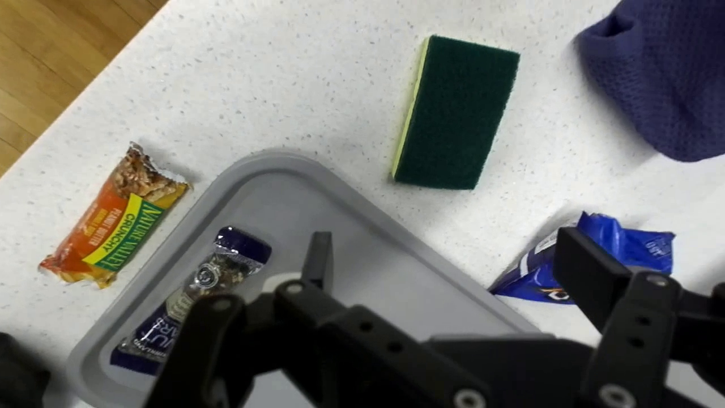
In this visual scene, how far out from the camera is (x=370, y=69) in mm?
293

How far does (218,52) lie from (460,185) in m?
0.201

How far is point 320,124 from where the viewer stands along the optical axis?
12.01 inches

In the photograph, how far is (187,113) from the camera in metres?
0.283

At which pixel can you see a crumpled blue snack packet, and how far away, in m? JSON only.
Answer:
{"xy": [543, 272], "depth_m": 0.369}

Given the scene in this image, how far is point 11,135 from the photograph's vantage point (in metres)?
1.053

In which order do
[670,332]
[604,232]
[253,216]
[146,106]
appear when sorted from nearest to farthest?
[670,332], [146,106], [253,216], [604,232]

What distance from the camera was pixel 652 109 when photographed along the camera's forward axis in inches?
12.69

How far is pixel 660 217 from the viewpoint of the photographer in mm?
422

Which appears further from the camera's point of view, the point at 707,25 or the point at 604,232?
the point at 604,232

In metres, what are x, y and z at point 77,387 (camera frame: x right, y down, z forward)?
(-0.247, 0.161, 0.354)

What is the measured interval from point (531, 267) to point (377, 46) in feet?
0.784

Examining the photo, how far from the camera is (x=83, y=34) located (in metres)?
0.982

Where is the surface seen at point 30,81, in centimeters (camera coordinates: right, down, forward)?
(-81.7, -28.6, 100.5)

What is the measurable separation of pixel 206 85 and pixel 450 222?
8.96 inches

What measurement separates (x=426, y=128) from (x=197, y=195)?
0.178m

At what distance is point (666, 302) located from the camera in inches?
3.98

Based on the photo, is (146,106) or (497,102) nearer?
(146,106)
